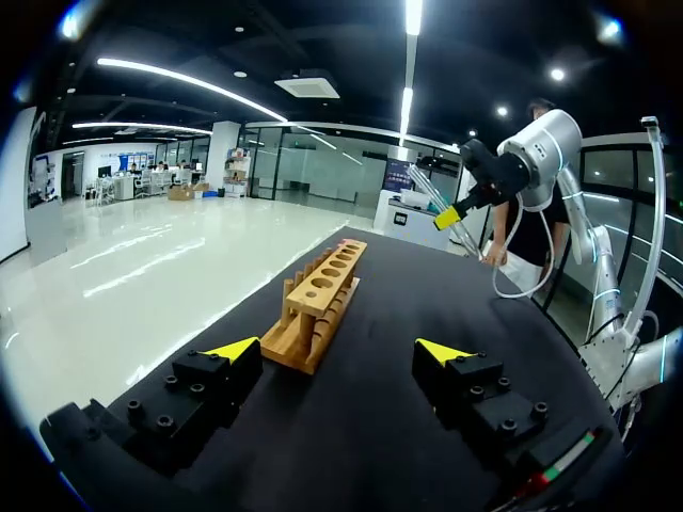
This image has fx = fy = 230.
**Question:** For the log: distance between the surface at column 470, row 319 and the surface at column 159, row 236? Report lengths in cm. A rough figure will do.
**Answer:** 377 cm

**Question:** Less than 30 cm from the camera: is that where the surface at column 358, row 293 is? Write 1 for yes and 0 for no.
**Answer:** 0

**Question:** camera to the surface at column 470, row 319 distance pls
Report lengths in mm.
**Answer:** 373 mm

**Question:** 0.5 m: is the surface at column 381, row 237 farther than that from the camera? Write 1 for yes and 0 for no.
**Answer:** 1

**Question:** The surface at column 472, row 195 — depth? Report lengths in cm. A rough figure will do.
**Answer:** 31 cm

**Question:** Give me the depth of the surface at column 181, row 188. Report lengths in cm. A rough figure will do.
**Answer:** 471 cm

